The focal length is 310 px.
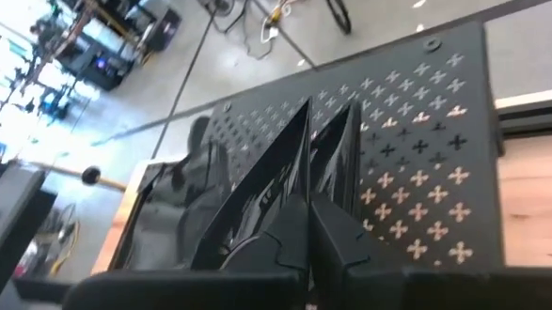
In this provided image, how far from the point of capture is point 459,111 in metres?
0.141

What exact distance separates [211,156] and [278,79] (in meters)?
1.896

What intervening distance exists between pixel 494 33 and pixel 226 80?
183.3 centimetres

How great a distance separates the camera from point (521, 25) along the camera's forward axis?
1.131m

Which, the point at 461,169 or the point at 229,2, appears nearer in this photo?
the point at 461,169

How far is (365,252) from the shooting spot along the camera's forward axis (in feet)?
0.214

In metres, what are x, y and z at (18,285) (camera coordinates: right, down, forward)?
(-0.877, 0.444, 1.040)

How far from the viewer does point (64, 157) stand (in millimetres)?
4644

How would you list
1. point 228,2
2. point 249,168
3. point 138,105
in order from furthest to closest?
point 138,105 > point 228,2 > point 249,168

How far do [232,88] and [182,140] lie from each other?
1.979ft

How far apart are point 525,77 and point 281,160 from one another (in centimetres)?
127.6

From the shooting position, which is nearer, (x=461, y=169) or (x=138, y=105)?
(x=461, y=169)

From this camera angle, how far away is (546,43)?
1.046 m

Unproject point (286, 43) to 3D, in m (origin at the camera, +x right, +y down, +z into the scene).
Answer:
(0.074, -0.790, 2.168)

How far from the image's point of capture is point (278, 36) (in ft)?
7.469

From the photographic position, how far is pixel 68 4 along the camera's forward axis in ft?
12.495

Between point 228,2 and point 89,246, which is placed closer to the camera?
point 89,246

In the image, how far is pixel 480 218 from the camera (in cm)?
11.8

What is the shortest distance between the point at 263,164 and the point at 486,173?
3.63 inches

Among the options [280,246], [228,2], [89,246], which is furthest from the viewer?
[228,2]

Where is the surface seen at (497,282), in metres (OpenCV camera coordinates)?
(0.026, 0.015, 0.035)

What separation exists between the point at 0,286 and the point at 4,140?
4891 millimetres

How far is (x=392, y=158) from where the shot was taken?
153 millimetres
